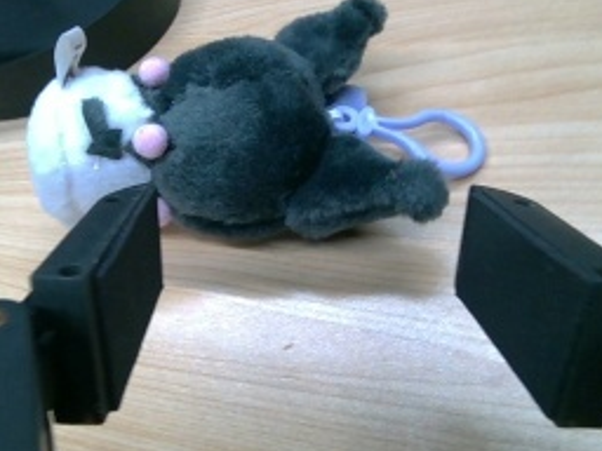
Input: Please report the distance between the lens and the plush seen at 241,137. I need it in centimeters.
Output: approximately 14.2 cm
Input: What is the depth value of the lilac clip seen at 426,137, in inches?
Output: approximately 7.2 in
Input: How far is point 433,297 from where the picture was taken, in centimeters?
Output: approximately 14.7 cm
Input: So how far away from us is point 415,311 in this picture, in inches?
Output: approximately 5.7 in
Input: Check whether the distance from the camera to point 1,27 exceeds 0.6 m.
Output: nope
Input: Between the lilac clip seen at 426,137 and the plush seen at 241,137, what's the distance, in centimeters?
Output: approximately 7.3 cm
